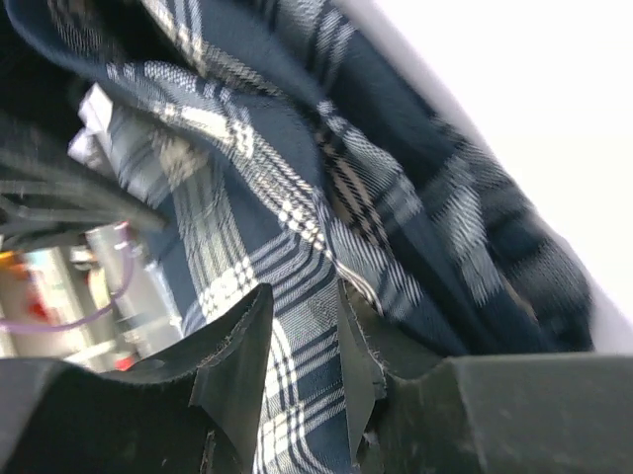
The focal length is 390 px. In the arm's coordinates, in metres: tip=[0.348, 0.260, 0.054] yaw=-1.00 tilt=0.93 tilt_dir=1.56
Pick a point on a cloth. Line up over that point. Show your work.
Cloth: pixel (297, 148)
Spot straight below the gripper: (309, 288)
Offset right in the image ≈ -0.012 m
Offset up in the image ≈ 0.050 m
Image right, in the arm's axes = (cos(yaw), sin(yaw)) = (cos(-1.00), sin(-1.00)) = (0.540, -0.841)
Image up, in the arm's axes = (-sin(yaw), cos(yaw)) = (0.841, 0.540)
Move = offset right · image right + offset up · image up = -0.012 · (0.540, -0.841) + 0.050 · (0.841, 0.540) = (0.036, 0.037) m
Goal = tip + move = (0.348, 0.260) + (0.036, 0.037) = (0.384, 0.297) m
Distance to move = √(0.036² + 0.037²) = 0.052 m
Lined up before moving (within 0.02 m)? 0.052 ≥ 0.02, so no
